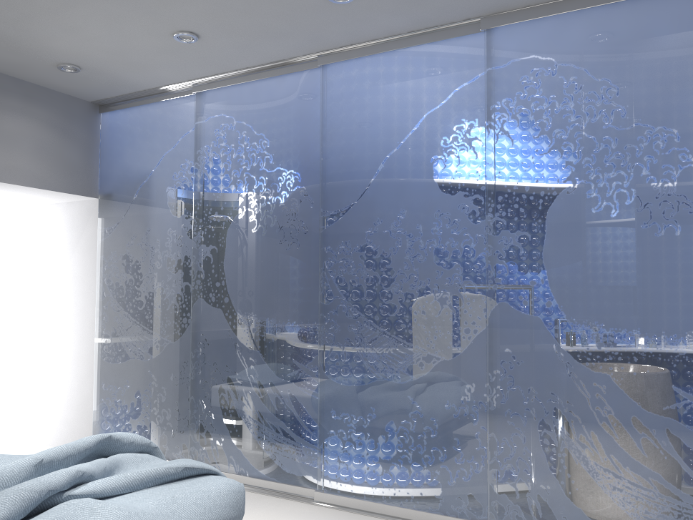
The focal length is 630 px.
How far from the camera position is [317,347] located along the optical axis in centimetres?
389

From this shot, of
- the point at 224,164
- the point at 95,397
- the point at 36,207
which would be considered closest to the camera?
the point at 224,164

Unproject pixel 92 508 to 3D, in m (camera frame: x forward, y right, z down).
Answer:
(2.21, -0.89, 0.87)

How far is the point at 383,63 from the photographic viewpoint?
12.2 ft

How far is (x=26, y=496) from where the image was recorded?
7.04 feet

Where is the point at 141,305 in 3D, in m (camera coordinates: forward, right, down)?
(4.70, -1.52, 0.33)

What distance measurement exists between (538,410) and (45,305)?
161 inches

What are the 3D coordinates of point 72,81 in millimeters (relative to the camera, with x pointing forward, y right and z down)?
(4496, -1945, -1265)

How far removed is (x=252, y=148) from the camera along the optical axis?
13.8ft

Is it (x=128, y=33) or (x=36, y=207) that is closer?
(x=128, y=33)

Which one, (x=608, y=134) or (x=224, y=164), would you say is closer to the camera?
(x=608, y=134)

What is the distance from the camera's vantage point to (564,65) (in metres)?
3.19

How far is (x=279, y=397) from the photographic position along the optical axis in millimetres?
4010

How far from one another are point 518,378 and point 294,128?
206 cm

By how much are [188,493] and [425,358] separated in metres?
1.49

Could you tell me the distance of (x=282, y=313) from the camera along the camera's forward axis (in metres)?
4.03

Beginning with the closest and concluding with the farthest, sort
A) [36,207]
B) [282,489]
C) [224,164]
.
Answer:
[282,489] → [224,164] → [36,207]

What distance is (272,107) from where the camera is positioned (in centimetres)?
415

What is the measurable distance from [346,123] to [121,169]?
2.03 m

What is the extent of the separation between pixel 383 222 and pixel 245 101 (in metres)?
1.36

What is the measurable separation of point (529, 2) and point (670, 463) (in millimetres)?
2325

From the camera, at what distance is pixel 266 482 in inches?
158

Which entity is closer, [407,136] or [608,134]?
[608,134]
